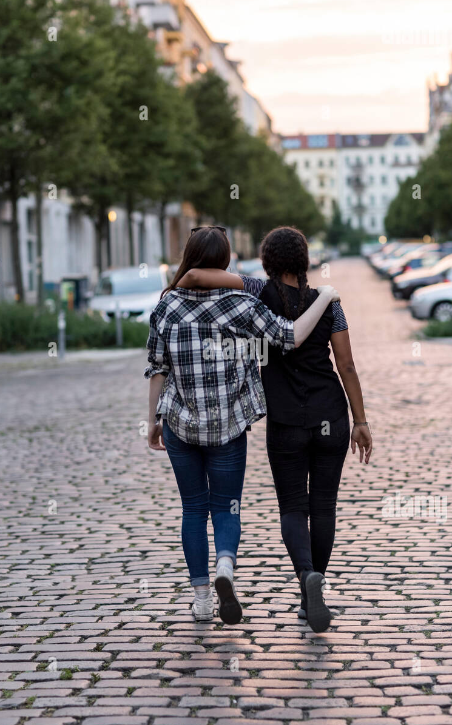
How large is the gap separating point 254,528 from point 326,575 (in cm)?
134

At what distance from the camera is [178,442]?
5.36 metres

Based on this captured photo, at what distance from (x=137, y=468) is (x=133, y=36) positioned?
32.3 m

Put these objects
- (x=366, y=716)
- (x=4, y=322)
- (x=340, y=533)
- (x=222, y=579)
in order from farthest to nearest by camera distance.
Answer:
(x=4, y=322)
(x=340, y=533)
(x=222, y=579)
(x=366, y=716)

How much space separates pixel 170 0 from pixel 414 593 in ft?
256

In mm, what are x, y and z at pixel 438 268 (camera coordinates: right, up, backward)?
(6290, 2777, -36335)

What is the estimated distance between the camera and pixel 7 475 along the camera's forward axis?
10.1 meters

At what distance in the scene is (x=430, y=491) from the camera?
342 inches

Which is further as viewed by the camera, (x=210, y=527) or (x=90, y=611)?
(x=210, y=527)

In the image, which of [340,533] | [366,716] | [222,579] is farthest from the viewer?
[340,533]

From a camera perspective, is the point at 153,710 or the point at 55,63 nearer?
the point at 153,710

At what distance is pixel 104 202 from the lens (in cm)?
3844

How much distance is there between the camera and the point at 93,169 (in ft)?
94.9

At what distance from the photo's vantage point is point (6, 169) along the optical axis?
27236 millimetres

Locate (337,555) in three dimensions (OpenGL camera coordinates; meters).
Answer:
(0.62, -1.08, -6.82)

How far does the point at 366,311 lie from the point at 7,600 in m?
29.5

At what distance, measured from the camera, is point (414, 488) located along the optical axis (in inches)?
346

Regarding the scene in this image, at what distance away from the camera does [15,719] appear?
14.1 ft

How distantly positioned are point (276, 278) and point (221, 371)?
47cm

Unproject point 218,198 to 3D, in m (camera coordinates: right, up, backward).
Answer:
(-0.34, 7.72, -57.80)

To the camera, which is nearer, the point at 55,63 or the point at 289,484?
the point at 289,484

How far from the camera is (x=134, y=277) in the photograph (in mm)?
26886

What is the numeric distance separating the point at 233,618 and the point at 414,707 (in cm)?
110
